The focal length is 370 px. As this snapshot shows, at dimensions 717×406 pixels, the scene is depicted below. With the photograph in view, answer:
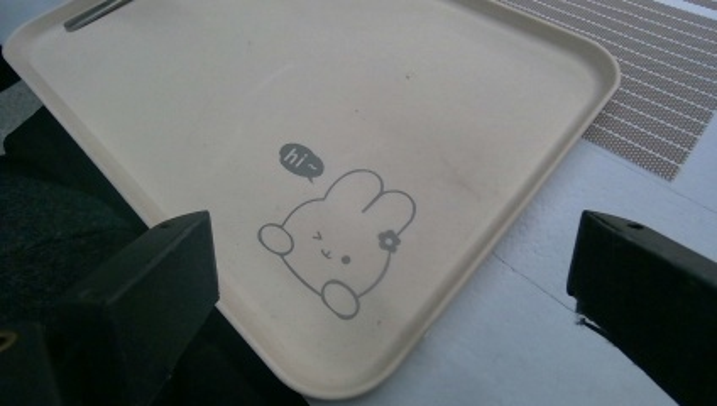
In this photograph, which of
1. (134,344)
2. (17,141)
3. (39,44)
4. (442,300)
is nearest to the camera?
(134,344)

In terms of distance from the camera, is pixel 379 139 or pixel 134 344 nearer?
pixel 134 344

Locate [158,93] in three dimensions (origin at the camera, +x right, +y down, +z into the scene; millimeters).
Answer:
(-139, -76, 255)

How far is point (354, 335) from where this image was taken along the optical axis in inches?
6.53

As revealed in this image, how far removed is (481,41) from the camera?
25.8 centimetres

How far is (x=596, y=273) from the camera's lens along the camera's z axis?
85mm

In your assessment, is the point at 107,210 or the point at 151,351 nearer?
the point at 151,351

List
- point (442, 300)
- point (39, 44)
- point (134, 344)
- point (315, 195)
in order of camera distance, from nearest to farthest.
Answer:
point (134, 344) → point (442, 300) → point (315, 195) → point (39, 44)

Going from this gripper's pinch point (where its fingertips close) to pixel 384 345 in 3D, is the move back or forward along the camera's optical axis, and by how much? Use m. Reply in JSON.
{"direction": "forward", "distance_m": 0.050}

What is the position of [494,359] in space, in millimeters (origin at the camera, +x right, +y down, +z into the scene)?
(59, 68, 159)

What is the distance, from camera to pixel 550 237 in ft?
0.61

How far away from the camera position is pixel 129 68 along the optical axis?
0.27 meters

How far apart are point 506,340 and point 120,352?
0.498 feet

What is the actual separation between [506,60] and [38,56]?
1.160ft

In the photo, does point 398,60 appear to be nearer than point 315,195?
No

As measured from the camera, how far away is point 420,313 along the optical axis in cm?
16.9

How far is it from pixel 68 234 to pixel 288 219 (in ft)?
0.40

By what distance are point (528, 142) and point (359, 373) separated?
157 millimetres

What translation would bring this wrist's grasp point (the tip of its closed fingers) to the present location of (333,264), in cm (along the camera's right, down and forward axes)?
(-2.1, 2.4, 7.1)

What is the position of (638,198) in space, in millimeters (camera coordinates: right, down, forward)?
(149, -2, 194)

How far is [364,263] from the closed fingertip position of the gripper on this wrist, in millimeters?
75

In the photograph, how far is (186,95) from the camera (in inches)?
9.95

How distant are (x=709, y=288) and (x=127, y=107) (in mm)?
299

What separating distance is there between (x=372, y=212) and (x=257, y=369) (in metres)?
0.09

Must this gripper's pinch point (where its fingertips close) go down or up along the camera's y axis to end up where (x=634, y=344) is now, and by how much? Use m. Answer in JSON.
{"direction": "down", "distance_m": 0.022}

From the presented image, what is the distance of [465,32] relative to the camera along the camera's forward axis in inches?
10.40

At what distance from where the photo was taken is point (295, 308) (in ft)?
0.57
